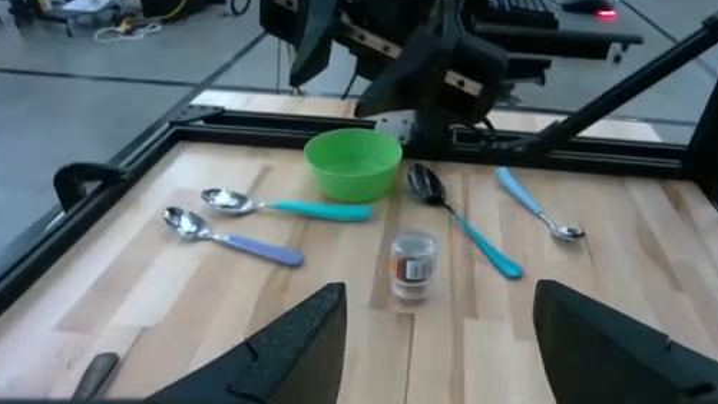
(1) From where this photo was taken, how far away is the point at (15, 166)?
Solution: Around 2.44 meters
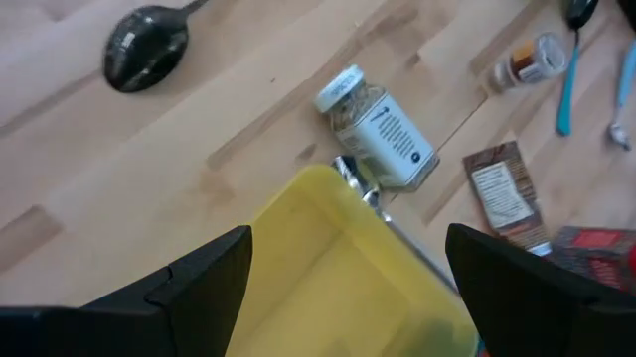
(2) From where this photo was taken, how far away is the point at (543, 177)?
Solution: Around 0.36 meters
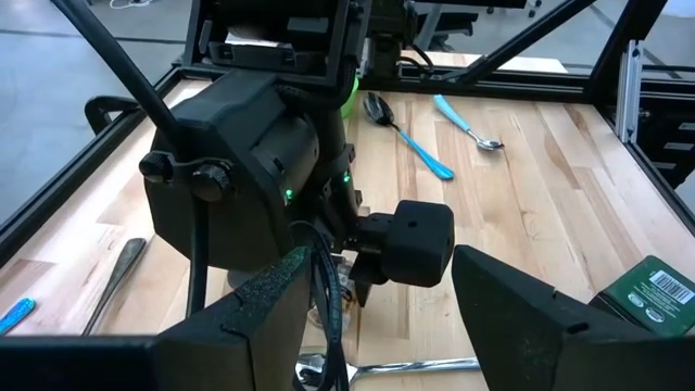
(3) From where this photo was taken, how far away is the point at (351, 202)?
Solution: Around 0.24 meters
